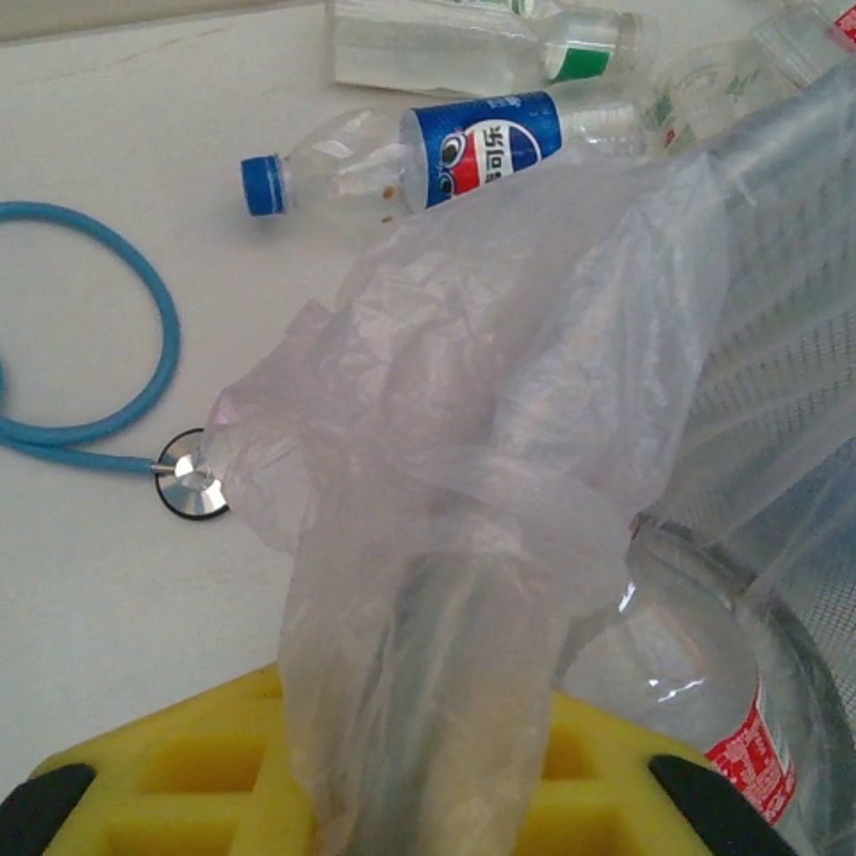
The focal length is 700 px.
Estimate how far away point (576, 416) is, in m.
0.079
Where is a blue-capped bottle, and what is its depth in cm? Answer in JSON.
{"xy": [375, 164], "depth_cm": 36.2}
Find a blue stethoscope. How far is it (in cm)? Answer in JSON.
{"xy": [188, 489], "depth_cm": 34.7}
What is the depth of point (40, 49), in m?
0.435
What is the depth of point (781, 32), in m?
0.451
